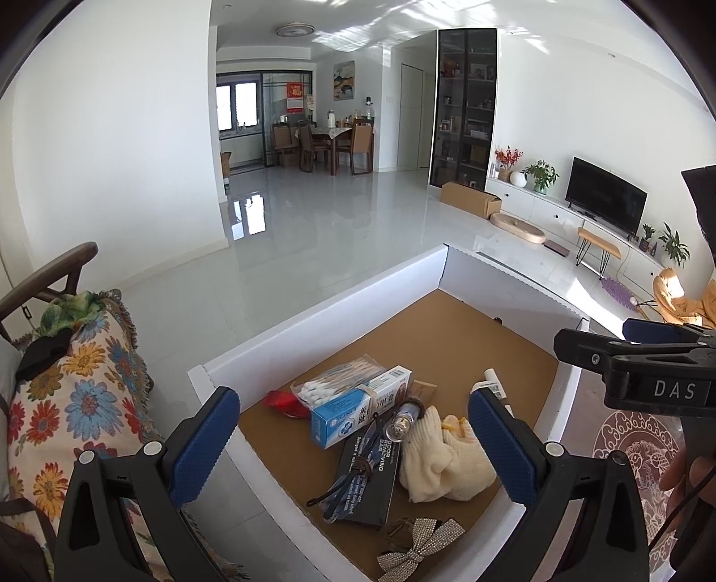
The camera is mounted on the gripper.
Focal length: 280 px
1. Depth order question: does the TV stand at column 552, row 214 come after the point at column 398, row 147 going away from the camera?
no
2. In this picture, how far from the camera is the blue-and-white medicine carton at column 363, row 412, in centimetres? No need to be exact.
Its depth is about 27 cm.
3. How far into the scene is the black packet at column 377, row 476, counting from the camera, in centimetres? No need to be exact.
Its depth is about 23 cm.
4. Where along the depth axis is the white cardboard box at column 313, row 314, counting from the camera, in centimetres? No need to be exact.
33 cm, roughly.
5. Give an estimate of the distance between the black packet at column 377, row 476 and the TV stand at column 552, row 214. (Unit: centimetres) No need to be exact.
I'd say 297 cm.
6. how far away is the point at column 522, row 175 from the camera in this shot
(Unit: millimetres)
It's roughly 2253 mm from the lens.
